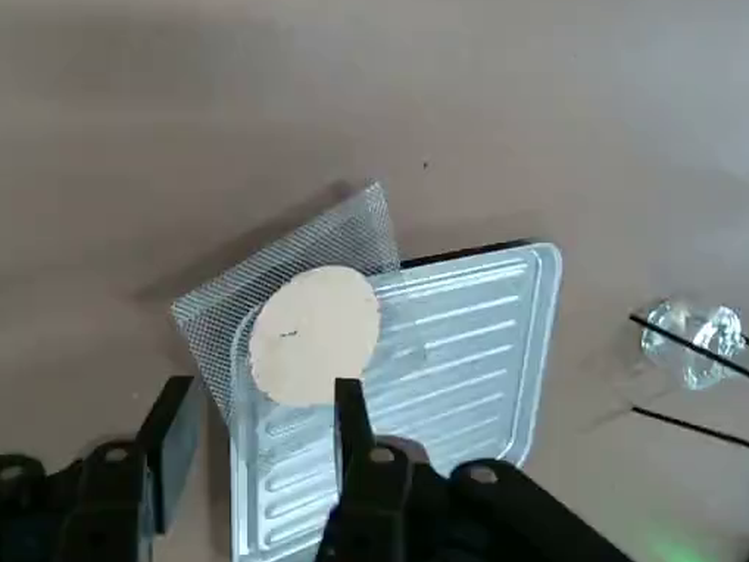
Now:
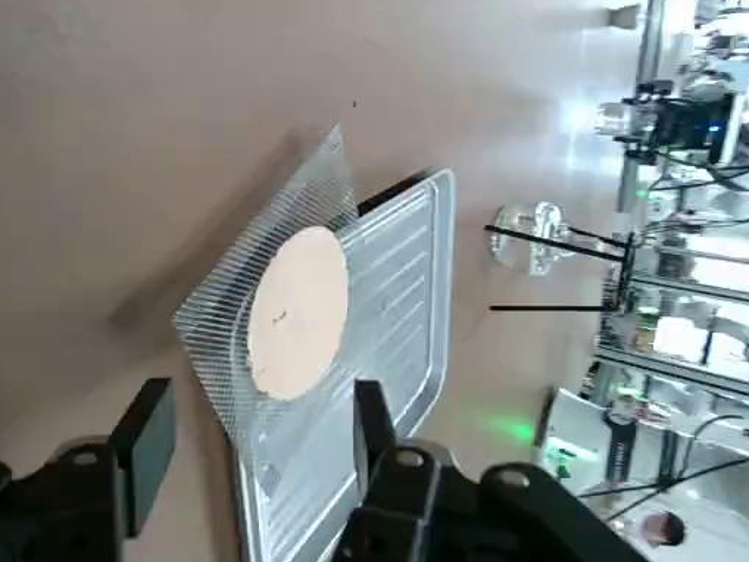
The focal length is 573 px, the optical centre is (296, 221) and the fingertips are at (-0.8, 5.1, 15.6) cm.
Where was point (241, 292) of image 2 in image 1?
[247, 303]
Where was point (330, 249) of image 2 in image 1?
[355, 288]
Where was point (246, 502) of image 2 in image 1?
[235, 486]
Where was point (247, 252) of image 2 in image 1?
[256, 272]
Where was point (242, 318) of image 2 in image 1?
[246, 324]
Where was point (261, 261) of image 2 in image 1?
[272, 282]
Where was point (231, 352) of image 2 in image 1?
[232, 349]
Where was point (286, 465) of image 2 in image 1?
[288, 464]
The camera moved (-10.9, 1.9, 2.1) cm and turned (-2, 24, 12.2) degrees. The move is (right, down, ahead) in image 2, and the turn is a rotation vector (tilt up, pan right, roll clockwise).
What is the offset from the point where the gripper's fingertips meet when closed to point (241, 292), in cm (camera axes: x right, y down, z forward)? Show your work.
Match in image 1: (247, 303)
Lens distortion: small
Corrected for the turn = (247, 303) rotated by (2, -24, -12.2) degrees = (3, 329)
Parallax in x = 3 - 241 = -238 px
Pixels from centre = 3 - 296 = -293 px
Depth = (focal length * move right - pixels from centre * move ahead) / parallax = (573 * (-10.9) - (-293) * 2.1) / (-238) = (-6245.7 - (-615.3)) / (-238) = -5630.4 / (-238) = 23.7 cm
Right of the camera = (x - centre x) * depth / focal length = (241 - 296) * 23.7 / 573 = -2.3 cm
Down from the camera = (y - centre y) * depth / focal length = (292 - 221) * 23.7 / 573 = 2.9 cm
From the fingertips = (right, down, depth) - fingertips = (-2.3, 2.9, 23.7) - (-0.8, 5.1, 15.6) = (-1.5, -2.2, 8.1) cm
Between the fingers? no
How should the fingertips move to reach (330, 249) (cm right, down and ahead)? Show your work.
Match in image 1: (355, 288)
Lens distortion: small
Corrected for the turn = (355, 288) rotated by (2, -24, -12.2) degrees = (122, 282)
Parallax in x = 122 - 330 = -208 px
Pixels from centre = 122 - 296 = -174 px
Depth = (focal length * move right - pixels from centre * move ahead) / parallax = (573 * (-10.9) - (-174) * 2.1) / (-208) = (-6245.7 - (-365.4)) / (-208) = -5880.3 / (-208) = 28.3 cm
Right of the camera = (x - centre x) * depth / focal length = (330 - 296) * 28.3 / 573 = 1.7 cm
Down from the camera = (y - centre y) * depth / focal length = (249 - 221) * 28.3 / 573 = 1.4 cm
From the fingertips = (right, down, depth) - fingertips = (1.7, 1.4, 28.3) - (-0.8, 5.1, 15.6) = (2.5, -3.7, 12.7) cm
Between the fingers? no
